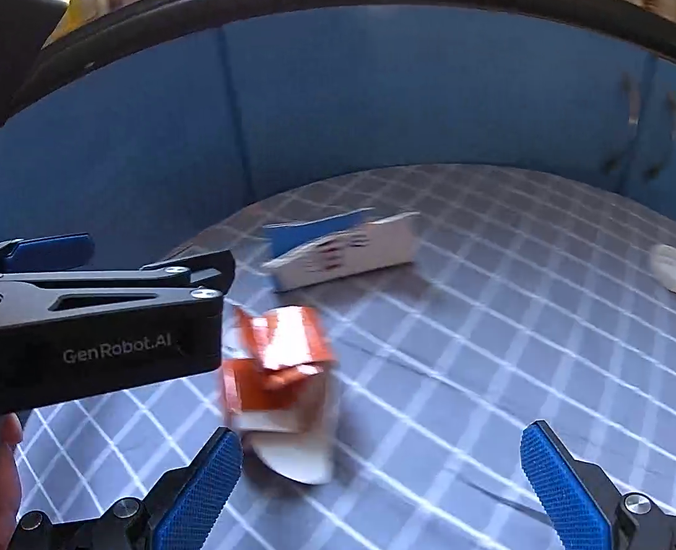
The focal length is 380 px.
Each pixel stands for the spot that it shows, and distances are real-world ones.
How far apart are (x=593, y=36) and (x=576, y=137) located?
0.10 metres

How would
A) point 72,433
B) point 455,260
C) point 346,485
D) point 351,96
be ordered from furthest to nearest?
point 351,96
point 455,260
point 72,433
point 346,485

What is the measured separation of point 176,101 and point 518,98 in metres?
0.28

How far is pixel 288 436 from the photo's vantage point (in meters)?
0.14

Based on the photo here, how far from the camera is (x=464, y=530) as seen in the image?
107 millimetres

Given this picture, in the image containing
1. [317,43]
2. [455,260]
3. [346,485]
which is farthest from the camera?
[317,43]

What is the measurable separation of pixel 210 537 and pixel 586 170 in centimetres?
41.7

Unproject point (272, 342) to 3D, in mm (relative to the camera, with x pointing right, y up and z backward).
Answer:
(-26, -25, -145)

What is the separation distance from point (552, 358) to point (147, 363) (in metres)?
0.17

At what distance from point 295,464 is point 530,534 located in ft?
0.31

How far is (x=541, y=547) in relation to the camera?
96mm

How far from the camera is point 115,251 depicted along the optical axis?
0.36 metres

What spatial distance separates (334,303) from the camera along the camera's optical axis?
0.20m

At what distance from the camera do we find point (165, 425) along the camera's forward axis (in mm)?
153

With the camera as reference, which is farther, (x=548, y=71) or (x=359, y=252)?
(x=548, y=71)

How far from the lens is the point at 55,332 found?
6.2 cm

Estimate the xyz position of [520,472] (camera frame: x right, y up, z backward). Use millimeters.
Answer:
(69, -75, -120)

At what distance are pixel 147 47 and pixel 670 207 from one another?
571 mm

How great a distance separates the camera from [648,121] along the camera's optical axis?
27.0cm

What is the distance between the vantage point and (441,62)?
261 mm

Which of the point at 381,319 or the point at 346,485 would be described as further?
the point at 381,319

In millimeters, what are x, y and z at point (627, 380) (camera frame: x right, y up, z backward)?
(139, -47, -140)

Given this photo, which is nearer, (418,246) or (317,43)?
(418,246)
